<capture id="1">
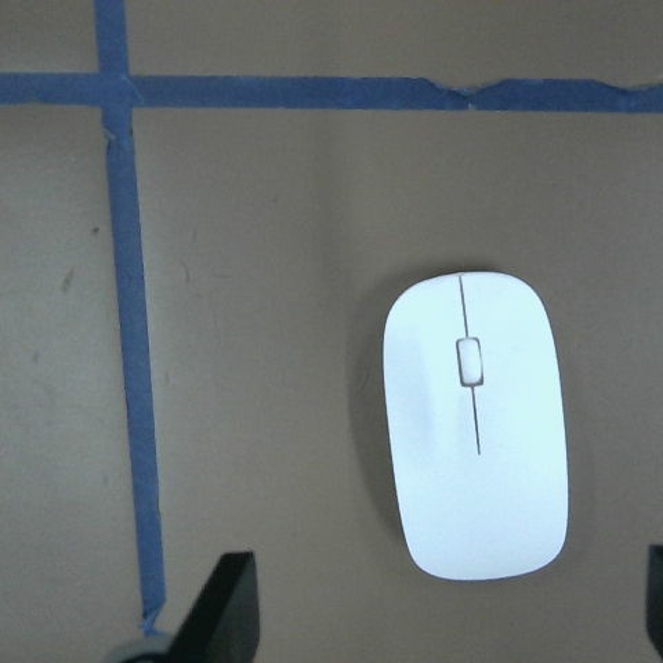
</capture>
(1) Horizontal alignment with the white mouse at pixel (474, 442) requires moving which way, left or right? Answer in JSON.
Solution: {"estimate": "right"}
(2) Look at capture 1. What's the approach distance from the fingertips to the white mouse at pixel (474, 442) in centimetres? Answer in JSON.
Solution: {"estimate_cm": 5.3}
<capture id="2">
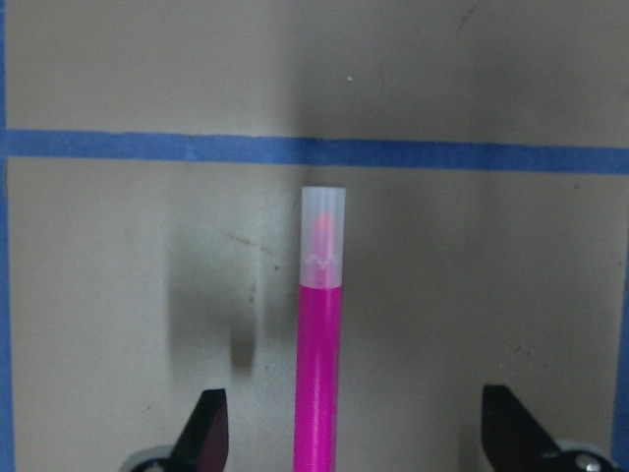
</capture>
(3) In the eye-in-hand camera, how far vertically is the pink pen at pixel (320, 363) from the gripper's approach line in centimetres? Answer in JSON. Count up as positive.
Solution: {"up_cm": 1.0}
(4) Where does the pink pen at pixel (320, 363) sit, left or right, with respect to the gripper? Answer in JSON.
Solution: {"estimate": "left"}
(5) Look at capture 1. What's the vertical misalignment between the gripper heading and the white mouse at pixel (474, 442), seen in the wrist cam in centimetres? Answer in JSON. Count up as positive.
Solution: {"up_cm": 1.5}
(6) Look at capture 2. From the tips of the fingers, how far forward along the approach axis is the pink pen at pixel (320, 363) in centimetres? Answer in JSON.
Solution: {"estimate_cm": 1.0}
